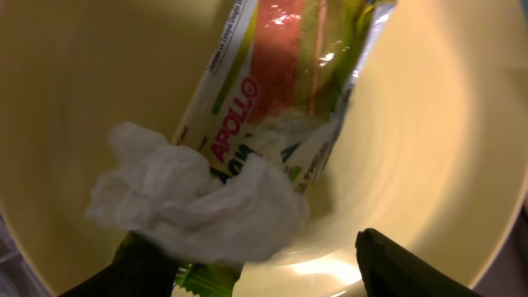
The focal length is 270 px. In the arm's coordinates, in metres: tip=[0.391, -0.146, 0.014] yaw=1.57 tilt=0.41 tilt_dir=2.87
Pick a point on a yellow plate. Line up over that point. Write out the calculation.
Yellow plate: pixel (103, 58)
Going straight down, the gripper lands at: (263, 243)
Gap right in the picture ≈ -0.056 m
Gap up in the picture ≈ 0.065 m
Picture right, in the arm's axes = (cos(yaw), sin(yaw)) = (cos(1.57), sin(1.57)) = (0.001, 1.000)
Picture up, in the arm's axes = (-sin(yaw), cos(yaw)) = (-1.000, 0.001)
Move = gap right × picture right + gap up × picture up = -0.056 × (0.001, 1.000) + 0.065 × (-1.000, 0.001) = (-0.065, -0.056) m
New position = tip + move = (0.391, -0.146) + (-0.065, -0.056) = (0.326, -0.202) m
Length of the move = √((-0.065)² + (-0.056)²) = 0.086 m
Already lined up (within 0.02 m)? 0.086 ≥ 0.02, so no
